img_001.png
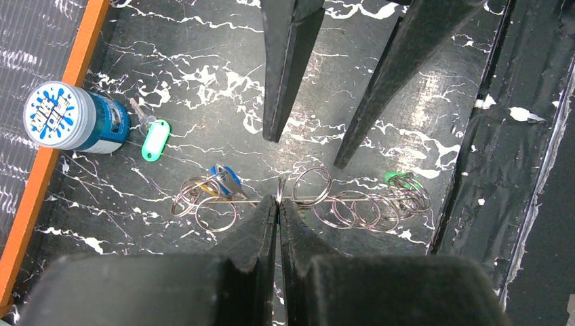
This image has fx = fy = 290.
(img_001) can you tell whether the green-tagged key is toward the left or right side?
Left.

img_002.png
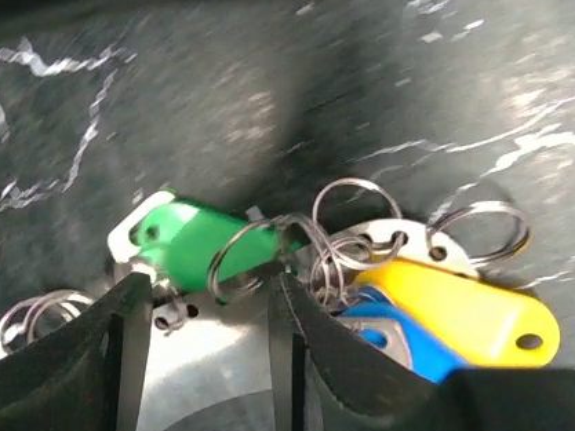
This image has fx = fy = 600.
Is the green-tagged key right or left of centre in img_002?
Left.

